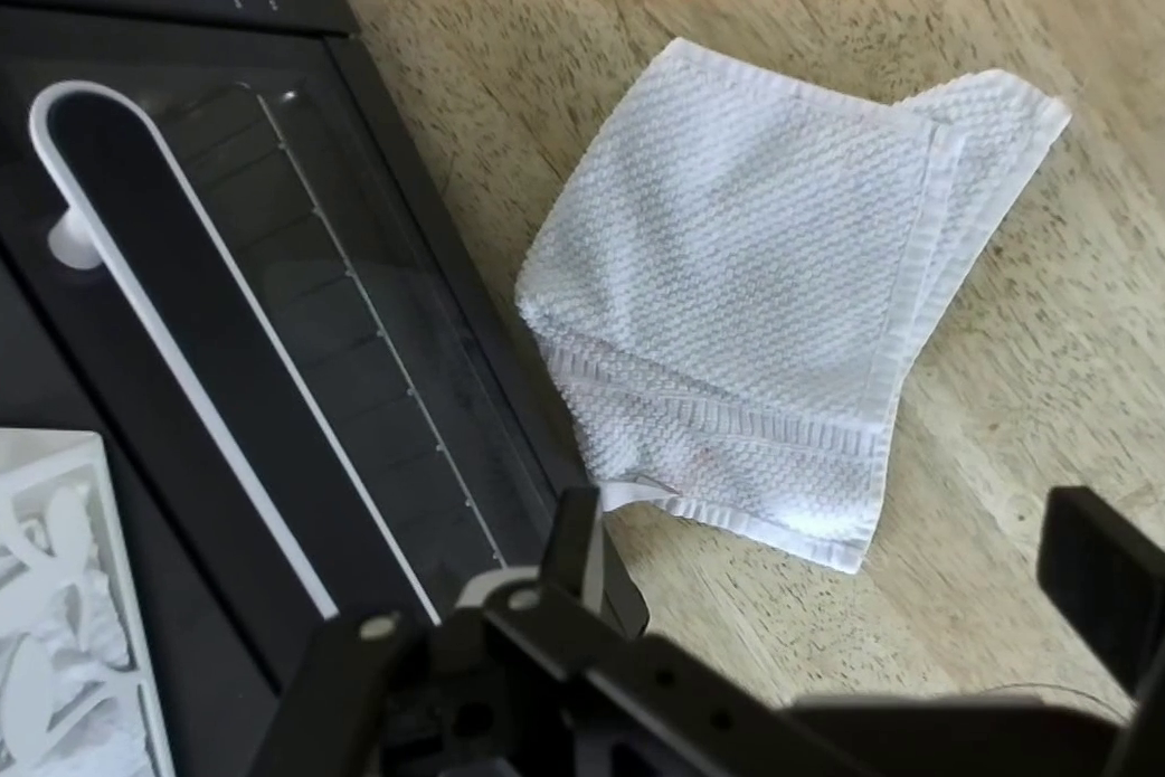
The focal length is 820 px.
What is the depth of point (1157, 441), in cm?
36.0
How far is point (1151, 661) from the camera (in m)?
0.127
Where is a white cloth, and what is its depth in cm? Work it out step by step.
Position in the image: (777, 214)
Edge pixels: (651, 501), (841, 94)
Size in the image = √((841 − 651)² + (501 − 94)²) = 449 px
Real size ≈ 19.5 cm
Depth = focal length × real size ÷ size in the image = 820 × 19.5 ÷ 449 = 35.6 cm
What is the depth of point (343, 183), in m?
0.303
